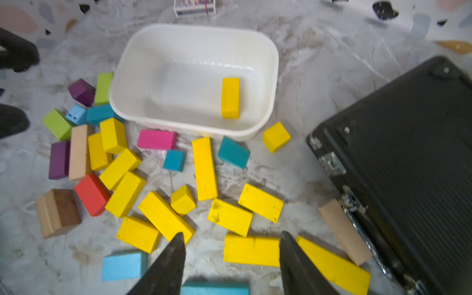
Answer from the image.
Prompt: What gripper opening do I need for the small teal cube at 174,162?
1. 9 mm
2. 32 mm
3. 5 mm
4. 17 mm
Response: 2. 32 mm

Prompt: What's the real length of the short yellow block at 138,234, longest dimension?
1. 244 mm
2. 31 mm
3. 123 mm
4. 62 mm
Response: 4. 62 mm

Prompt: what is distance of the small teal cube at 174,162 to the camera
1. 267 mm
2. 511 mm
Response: 1. 267 mm

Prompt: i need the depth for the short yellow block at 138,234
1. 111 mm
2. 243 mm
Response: 2. 243 mm

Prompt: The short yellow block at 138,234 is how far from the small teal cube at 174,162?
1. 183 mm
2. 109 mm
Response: 2. 109 mm

